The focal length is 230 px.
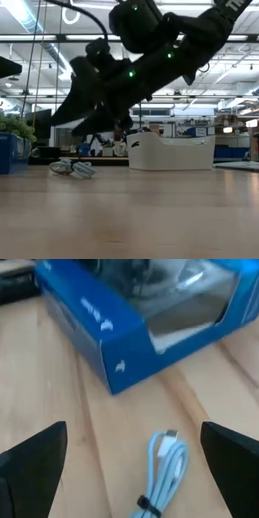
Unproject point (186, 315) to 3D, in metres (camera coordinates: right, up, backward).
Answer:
(0.050, 0.063, -0.210)

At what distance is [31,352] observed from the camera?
0.266 m

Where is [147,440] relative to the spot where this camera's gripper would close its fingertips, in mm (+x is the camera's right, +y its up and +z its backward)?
(10, -22, -76)

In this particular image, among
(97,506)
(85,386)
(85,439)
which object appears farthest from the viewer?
(85,386)

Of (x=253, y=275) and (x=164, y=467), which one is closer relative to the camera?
(x=164, y=467)

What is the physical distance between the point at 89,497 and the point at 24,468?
0.112 metres

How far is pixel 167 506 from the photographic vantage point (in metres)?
0.154

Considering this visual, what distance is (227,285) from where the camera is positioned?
0.687ft

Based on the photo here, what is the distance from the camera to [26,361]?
25.7 cm

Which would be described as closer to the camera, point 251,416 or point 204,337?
point 251,416

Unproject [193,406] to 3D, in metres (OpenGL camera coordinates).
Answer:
(0.054, -0.015, -0.202)

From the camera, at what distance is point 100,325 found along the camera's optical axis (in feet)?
0.571

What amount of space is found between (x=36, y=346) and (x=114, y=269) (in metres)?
0.123

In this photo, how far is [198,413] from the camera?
197mm

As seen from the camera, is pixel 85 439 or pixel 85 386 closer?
pixel 85 439

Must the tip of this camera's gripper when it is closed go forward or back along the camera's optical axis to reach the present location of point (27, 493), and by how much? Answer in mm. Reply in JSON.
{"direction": "back", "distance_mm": 44}

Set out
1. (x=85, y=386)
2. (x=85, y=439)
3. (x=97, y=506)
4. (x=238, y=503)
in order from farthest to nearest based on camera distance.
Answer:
1. (x=85, y=386)
2. (x=85, y=439)
3. (x=97, y=506)
4. (x=238, y=503)

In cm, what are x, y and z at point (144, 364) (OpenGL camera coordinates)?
(1.3, 2.0, -20.6)

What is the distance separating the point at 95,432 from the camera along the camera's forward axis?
0.634 ft

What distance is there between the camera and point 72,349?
26.2 centimetres

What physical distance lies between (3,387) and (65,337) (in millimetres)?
92

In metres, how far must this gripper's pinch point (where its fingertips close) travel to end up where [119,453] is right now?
0.077

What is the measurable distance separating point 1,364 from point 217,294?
0.766 feet

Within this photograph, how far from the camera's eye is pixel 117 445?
0.185 meters

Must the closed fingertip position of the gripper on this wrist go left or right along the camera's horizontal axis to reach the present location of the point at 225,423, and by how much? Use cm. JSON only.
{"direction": "right", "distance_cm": 7.2}

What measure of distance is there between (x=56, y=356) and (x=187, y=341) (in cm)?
13.9

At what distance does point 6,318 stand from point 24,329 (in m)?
0.048
